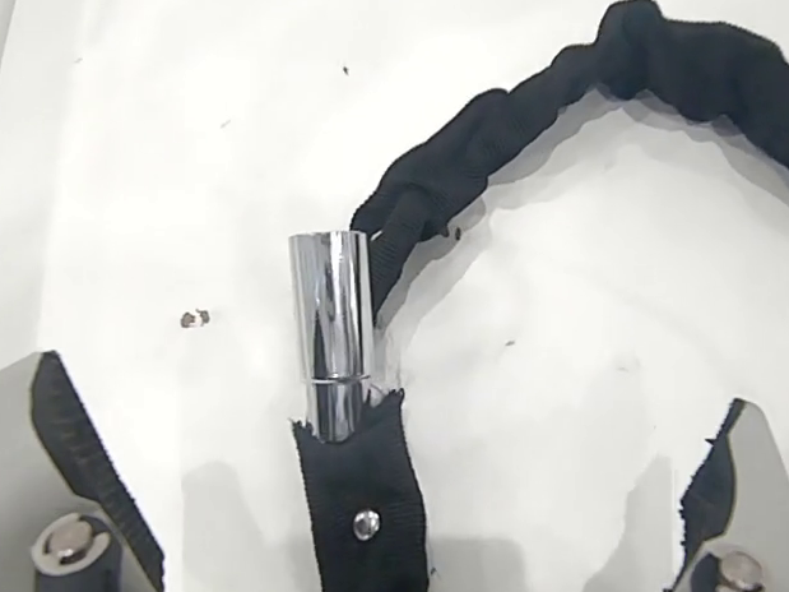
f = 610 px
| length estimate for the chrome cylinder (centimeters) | 4.9 |
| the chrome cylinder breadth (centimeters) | 1.8 |
